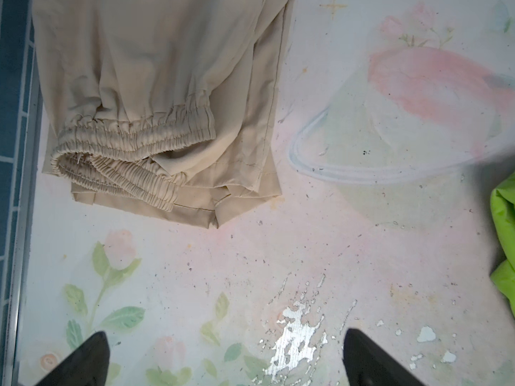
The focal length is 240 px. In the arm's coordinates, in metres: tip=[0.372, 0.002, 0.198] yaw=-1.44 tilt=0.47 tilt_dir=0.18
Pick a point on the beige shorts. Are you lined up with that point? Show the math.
Beige shorts: pixel (161, 47)
Going straight down, the gripper lands at: (226, 246)
Offset right in the image ≈ -0.068 m
Offset up in the image ≈ 0.203 m
Image right, in the arm's axes = (cos(yaw), sin(yaw)) = (cos(-1.44), sin(-1.44)) = (0.130, -0.991)
Image up, in the arm's axes = (-sin(yaw), cos(yaw)) = (0.991, 0.130)
Move = offset right × image right + offset up × image up = -0.068 × (0.130, -0.991) + 0.203 × (0.991, 0.130) = (0.192, 0.094) m
New position = tip + move = (0.372, 0.002) + (0.192, 0.094) = (0.564, 0.096) m
Distance to move = √(0.192² + 0.094²) = 0.214 m
Lined up (within 0.02 m)? 0.214 ≥ 0.02, so no
